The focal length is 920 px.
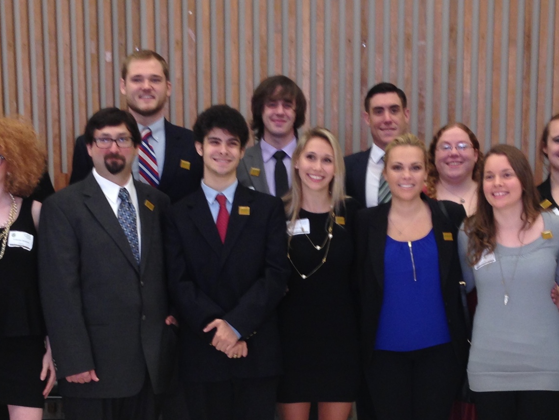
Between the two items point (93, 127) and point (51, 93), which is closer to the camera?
point (93, 127)

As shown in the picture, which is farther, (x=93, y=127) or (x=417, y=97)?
(x=417, y=97)

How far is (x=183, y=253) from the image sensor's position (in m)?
3.38

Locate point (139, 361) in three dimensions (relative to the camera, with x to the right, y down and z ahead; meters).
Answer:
(-0.51, 0.55, 3.29)

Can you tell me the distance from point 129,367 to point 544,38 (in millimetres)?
3320

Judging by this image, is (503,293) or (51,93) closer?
(503,293)

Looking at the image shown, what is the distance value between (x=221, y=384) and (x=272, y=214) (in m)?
0.66

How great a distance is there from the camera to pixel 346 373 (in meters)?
3.46

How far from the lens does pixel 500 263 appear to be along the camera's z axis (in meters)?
3.37

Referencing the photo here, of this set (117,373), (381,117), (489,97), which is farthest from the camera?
(489,97)

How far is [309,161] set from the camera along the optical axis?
3.46 m

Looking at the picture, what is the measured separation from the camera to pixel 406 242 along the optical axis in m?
3.46

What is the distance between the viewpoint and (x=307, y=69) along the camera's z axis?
5490 mm

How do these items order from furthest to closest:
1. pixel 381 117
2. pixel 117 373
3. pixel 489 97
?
pixel 489 97 → pixel 381 117 → pixel 117 373

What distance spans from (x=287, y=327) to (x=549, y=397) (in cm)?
100

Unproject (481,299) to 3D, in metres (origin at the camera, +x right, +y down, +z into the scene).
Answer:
(0.75, 0.33, 3.40)

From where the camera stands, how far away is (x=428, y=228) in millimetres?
3506

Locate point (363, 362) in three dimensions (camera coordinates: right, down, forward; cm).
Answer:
(32, 58, 348)

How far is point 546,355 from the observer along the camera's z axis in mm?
3271

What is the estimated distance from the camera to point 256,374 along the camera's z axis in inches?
131

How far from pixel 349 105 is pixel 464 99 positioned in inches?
26.1

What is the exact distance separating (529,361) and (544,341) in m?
0.09

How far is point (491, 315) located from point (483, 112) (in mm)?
2309
